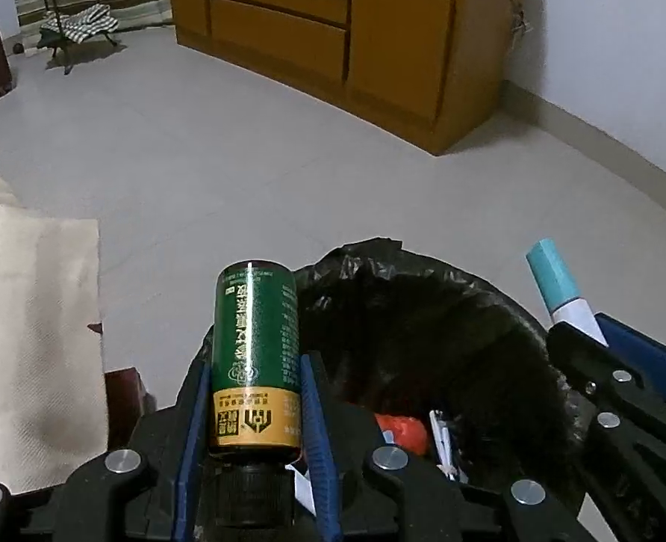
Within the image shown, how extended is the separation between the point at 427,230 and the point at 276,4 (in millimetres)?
907

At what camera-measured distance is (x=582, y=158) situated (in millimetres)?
1417

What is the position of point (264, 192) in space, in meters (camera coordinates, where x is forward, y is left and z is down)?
(1.141, 0.171, -0.198)

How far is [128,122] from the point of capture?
1353 mm

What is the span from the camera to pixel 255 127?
1352 millimetres

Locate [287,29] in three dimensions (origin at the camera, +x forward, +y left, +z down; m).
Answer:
(1.369, 0.125, -0.798)

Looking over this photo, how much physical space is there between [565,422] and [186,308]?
0.773 meters

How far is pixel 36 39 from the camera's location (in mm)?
1779

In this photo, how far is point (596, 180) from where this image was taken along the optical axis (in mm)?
1331

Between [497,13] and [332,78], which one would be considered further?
[332,78]

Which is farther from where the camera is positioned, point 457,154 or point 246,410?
point 457,154

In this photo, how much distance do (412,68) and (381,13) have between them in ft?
0.566

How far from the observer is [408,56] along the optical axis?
3.767 feet

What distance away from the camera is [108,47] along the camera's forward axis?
183.5 cm

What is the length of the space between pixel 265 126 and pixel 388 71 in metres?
0.415

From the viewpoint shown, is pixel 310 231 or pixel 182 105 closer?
pixel 310 231

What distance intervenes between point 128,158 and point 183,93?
1.382 feet

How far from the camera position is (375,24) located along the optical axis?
1.145m

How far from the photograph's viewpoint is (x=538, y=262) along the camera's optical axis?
0.605 ft

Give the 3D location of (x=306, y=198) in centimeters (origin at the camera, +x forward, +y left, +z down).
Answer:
(113.4, 6.4, -18.0)

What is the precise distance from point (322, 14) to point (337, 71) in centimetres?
18.9

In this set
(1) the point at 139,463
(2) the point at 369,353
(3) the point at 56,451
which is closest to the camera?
(1) the point at 139,463

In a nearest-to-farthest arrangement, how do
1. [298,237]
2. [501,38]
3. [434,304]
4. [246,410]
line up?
[246,410]
[434,304]
[298,237]
[501,38]
